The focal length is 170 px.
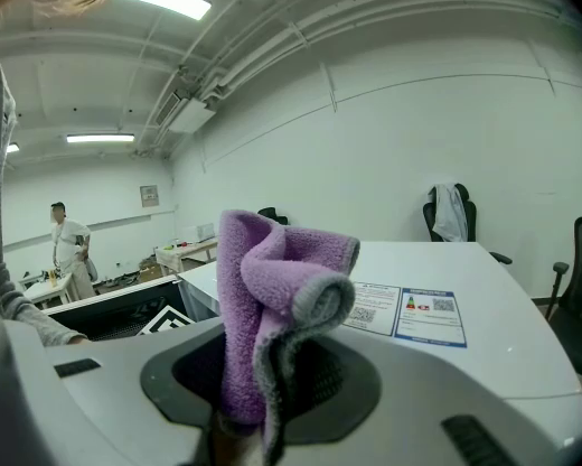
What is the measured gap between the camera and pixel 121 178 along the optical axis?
2735 millimetres

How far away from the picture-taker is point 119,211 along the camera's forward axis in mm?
2750

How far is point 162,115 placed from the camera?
2007mm

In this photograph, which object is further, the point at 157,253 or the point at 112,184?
the point at 112,184

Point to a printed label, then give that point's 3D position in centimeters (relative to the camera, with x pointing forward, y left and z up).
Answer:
(412, 314), at (10.6, -9.0, -5.8)

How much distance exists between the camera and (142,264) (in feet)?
10.40

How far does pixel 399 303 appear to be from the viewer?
0.12 m

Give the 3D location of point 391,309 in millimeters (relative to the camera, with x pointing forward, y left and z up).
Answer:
(117, -78, -58)

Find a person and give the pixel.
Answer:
[69,248]

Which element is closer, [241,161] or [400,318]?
[400,318]

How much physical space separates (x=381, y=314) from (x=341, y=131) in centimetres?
197.4

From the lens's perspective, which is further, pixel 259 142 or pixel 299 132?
pixel 259 142

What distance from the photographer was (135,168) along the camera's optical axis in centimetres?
301.4

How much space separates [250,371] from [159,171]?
515.9 centimetres

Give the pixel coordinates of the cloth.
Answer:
(266, 309)

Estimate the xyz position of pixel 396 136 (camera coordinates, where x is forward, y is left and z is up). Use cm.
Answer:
(139.1, -102.8, 91.1)

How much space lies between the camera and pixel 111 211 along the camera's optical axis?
2.59m

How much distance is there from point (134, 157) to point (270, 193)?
3827mm

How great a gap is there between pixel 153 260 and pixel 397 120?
496.8cm

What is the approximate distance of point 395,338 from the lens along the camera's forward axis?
0.09 metres
